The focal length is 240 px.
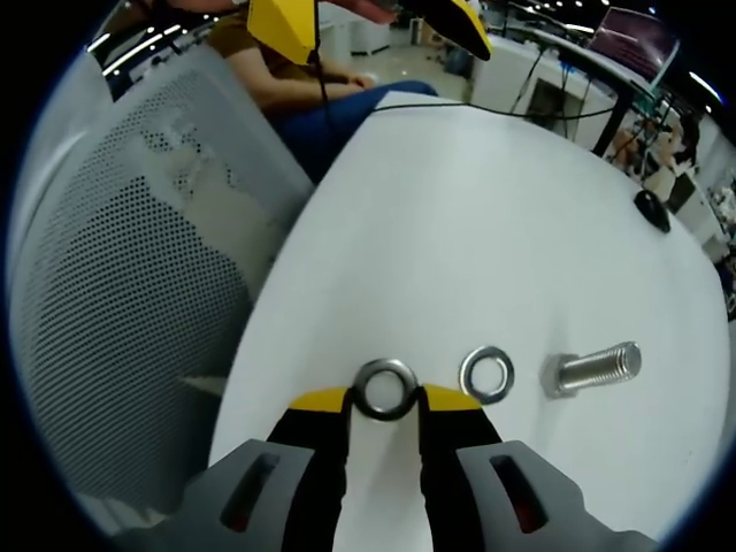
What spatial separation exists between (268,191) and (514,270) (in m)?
0.201

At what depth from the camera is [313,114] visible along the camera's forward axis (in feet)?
1.578

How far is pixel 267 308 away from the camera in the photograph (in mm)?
151

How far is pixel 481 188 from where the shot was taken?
19.2cm

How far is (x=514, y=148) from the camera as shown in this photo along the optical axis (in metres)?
0.224

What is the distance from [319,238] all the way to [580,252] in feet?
0.732

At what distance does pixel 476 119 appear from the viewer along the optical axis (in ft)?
0.833

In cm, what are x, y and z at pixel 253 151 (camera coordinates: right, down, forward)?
(-9.3, -9.9, 15.0)

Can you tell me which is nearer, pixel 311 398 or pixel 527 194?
pixel 311 398

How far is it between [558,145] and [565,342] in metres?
0.295

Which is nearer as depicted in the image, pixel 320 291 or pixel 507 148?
pixel 320 291

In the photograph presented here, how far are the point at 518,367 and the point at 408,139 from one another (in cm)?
23.3

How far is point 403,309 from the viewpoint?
147mm

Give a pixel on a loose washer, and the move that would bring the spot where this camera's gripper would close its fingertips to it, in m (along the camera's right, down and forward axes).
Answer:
(488, 374), offset (0.062, -0.007, 0.001)

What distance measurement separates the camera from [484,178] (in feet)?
0.648

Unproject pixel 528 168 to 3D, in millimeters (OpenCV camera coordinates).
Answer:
(166, -123, 208)

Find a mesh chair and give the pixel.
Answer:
(148, 252)

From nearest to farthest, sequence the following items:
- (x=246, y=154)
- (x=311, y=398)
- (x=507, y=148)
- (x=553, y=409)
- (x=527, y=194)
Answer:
(x=311, y=398) < (x=553, y=409) < (x=246, y=154) < (x=527, y=194) < (x=507, y=148)

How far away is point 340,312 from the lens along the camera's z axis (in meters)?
0.148
